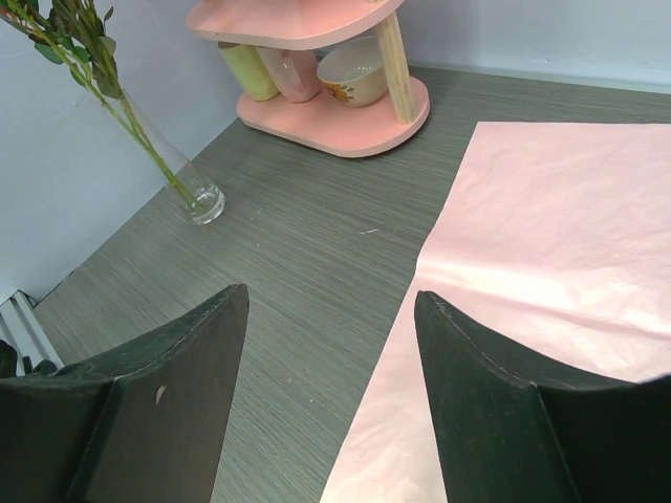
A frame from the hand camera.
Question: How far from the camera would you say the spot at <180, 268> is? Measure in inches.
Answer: 23 in.

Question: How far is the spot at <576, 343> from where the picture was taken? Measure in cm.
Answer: 35 cm.

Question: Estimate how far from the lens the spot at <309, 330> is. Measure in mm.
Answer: 455 mm.

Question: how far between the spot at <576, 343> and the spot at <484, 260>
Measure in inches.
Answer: 5 in.

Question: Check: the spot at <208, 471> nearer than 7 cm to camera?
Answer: No.

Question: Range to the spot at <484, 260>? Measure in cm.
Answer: 43 cm.

